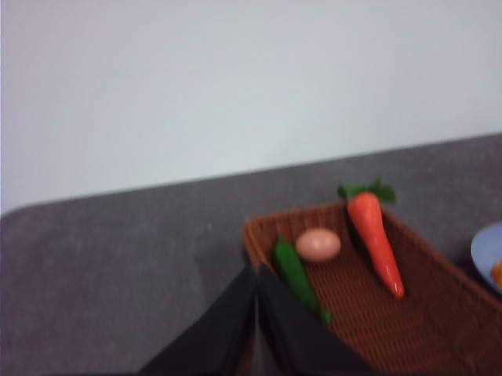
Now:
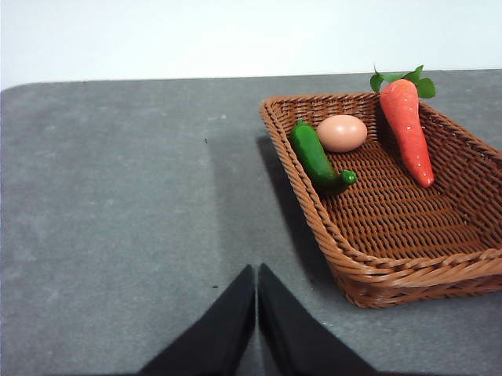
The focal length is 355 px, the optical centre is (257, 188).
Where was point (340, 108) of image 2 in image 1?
[314, 221]
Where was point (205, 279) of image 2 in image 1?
out of view
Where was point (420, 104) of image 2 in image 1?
[384, 215]
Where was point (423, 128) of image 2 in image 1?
[388, 238]
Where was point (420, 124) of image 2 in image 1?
[385, 235]
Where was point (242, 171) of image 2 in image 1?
hidden
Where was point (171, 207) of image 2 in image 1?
hidden
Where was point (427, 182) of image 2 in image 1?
[399, 293]
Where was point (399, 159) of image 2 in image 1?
[373, 265]
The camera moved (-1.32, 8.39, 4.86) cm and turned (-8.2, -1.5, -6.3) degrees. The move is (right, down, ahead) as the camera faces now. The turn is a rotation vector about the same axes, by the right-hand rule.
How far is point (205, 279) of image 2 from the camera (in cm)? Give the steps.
In image 1: out of view, so can't triangulate
Estimated depth ≈ 28.0 cm
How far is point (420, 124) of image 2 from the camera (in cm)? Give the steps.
In image 1: (385, 235)
Lens distortion: small
With the camera's turn undone = (385, 235) rotated by (8.2, 1.5, 6.3) degrees = (391, 198)
Disparity in y = 198 - 124 = 74 px
Pixels from centre = 198 - 188 = 10 px
Depth = (focal length * move down - pixels from centre * move ahead) / disparity = (355 * 8.39 - 10 * 4.86) / 74 = (2978.45 - 48.6) / 74 = 2929.85 / 74 = 39.6 cm
